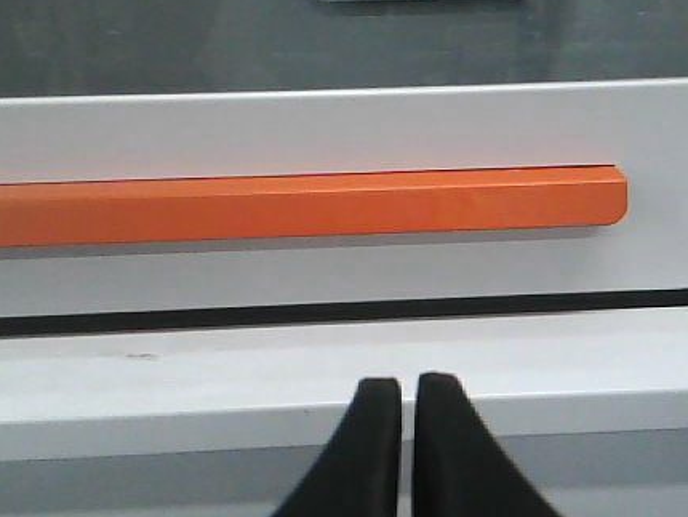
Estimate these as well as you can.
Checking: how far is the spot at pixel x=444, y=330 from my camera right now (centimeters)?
I'd estimate 39.8 cm.
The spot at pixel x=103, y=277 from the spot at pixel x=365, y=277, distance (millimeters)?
Around 129 mm, point to point.
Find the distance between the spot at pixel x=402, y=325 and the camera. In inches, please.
That's 15.8 in.
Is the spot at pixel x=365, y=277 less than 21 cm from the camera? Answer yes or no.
No.
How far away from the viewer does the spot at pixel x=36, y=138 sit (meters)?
0.383 m, roughly.
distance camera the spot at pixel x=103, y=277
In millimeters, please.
Roughly 404 mm.
